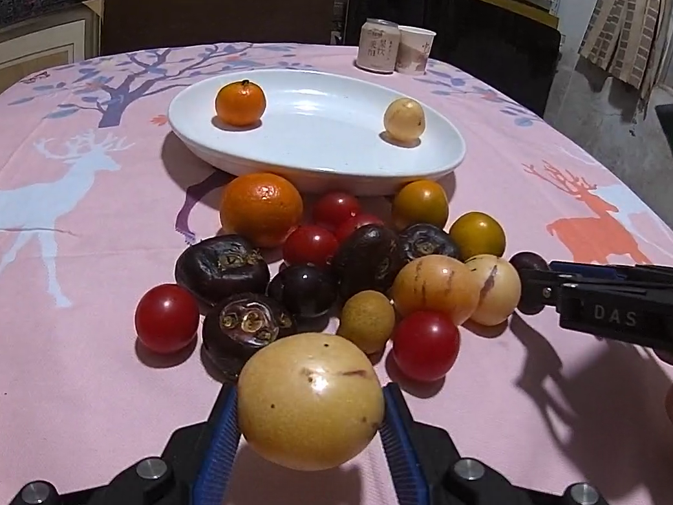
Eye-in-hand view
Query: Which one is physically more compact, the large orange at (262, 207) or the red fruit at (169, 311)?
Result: the red fruit
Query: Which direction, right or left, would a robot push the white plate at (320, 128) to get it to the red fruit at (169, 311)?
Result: left
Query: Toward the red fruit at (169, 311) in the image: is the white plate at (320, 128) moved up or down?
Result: down
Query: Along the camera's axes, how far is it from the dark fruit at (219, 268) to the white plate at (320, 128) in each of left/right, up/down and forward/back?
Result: right: 5.4 cm, then up: 14.5 cm, then forward: 16.3 cm
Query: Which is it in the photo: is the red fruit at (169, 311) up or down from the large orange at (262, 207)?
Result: down
